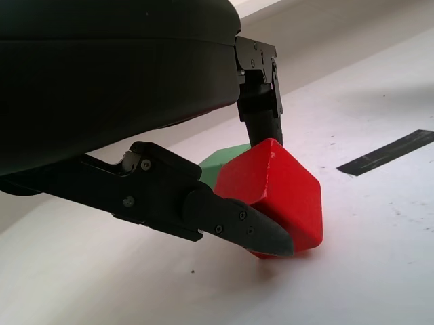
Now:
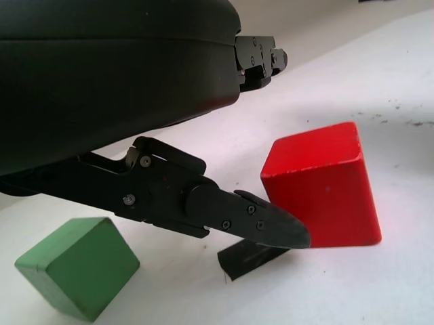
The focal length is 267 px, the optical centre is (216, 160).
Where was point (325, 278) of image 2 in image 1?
[431, 162]
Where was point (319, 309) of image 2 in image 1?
[431, 173]
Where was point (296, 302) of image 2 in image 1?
[413, 174]
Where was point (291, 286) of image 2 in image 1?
[406, 169]
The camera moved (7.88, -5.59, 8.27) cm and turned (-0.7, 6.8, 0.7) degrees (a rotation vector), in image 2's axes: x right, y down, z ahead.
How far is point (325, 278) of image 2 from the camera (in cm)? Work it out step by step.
Same point in image 1: (431, 162)
Lens distortion: small
Without the rotation = (431, 162) rotated by (0.7, -6.8, -0.7) degrees = (383, 156)
Parallax in y = 156 - 278 = -122 px
Pixels from centre = 156 - 160 = -4 px
Depth = (focal length · move down - pixels from centre · move ahead) / parallax = (267 · (-5.59) - (-4) · 8.27) / (-122) = (-1492.53 - (-33.08)) / (-122) = -1459.45 / (-122) = 12.0 cm
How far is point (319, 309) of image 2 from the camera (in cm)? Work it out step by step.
Same point in image 1: (431, 173)
Lens distortion: small
Without the rotation = (431, 173) rotated by (0.7, -6.8, -0.7) degrees = (383, 167)
Parallax in y = 167 - 309 = -142 px
Pixels from centre = 167 - 160 = 7 px
Depth = (focal length · move down - pixels from centre · move ahead) / parallax = (267 · (-5.59) - 7 · 8.27) / (-142) = (-1492.53 - 57.89) / (-142) = -1550.42 / (-142) = 10.9 cm
